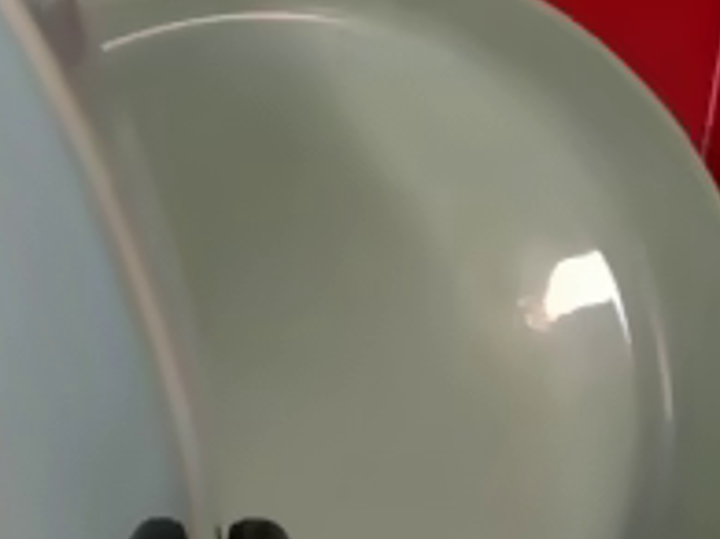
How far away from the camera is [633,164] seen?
0.774ft

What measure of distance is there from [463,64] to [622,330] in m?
0.064

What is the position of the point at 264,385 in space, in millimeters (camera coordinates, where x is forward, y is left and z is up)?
(222, 18, -21)

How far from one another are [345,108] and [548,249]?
50mm

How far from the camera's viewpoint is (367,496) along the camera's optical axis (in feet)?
0.767

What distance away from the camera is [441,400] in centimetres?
23.6

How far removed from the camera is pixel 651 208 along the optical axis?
0.784 feet

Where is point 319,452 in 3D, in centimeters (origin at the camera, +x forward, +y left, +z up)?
(22.9, 0.8, -3.3)

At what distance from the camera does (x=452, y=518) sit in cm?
24.2

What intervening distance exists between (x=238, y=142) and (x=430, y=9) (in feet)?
0.137

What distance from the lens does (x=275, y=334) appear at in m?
0.221

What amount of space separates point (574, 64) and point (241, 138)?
0.064 metres

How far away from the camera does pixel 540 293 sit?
0.786 ft

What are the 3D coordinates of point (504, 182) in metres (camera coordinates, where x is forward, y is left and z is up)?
(0.232, -0.027, 0.017)

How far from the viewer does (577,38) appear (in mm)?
222

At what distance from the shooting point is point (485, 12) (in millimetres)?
216
